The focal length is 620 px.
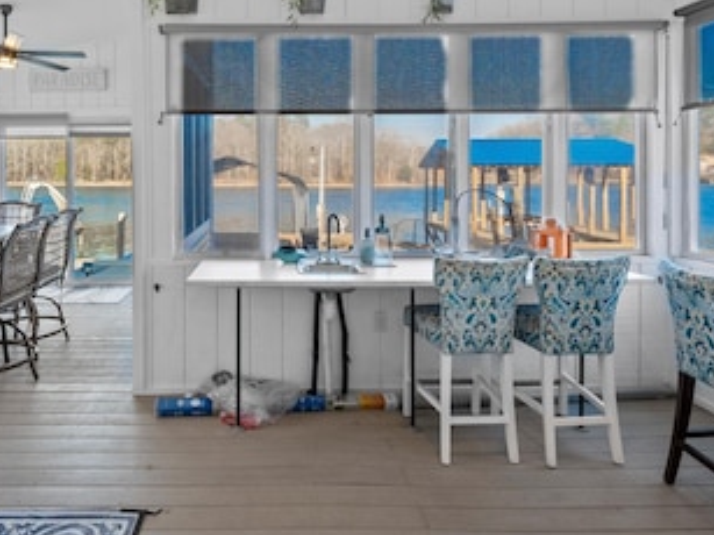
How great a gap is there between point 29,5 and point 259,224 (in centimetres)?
304

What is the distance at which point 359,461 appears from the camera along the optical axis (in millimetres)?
3031

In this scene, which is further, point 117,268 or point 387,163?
point 117,268

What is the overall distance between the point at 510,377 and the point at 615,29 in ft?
7.37

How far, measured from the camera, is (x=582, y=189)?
163 inches

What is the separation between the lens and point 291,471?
2.91 m

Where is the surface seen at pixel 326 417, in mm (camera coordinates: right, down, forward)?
(-190, 787, 3535)

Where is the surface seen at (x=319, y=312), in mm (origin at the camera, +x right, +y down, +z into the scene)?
(-239, 244, 3710)

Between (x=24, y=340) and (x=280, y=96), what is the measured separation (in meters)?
2.44

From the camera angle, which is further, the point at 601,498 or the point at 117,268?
the point at 117,268

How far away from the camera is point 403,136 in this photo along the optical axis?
152 inches

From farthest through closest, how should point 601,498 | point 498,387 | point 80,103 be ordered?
point 80,103 → point 498,387 → point 601,498

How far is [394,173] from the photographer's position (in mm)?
3921

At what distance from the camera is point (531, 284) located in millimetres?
3438

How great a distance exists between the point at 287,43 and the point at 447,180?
1.32 m

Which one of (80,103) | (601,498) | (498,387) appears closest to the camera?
(601,498)

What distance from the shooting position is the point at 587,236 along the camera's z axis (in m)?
4.20

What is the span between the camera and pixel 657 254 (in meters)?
4.17

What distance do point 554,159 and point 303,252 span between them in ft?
5.59

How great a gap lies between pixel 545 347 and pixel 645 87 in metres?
1.92

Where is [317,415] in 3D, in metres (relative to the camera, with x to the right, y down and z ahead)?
(-0.24, 0.78, 3.56)

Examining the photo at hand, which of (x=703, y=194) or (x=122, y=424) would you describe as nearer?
(x=122, y=424)

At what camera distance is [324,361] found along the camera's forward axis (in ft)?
12.4
